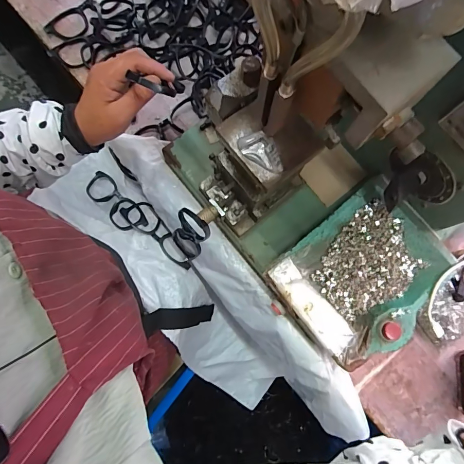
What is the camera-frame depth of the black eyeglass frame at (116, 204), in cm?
57.7
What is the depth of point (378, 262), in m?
0.406
